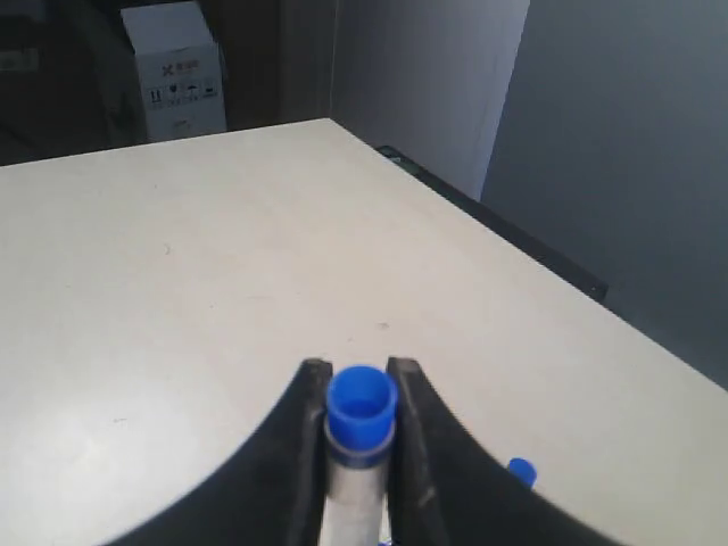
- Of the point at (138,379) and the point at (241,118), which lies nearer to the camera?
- The point at (138,379)
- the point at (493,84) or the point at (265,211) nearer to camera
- The point at (265,211)
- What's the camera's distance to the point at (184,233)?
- Approx. 54.1 cm
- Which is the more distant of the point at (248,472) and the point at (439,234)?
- The point at (439,234)
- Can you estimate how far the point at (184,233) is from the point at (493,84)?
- Approx. 66.0 cm
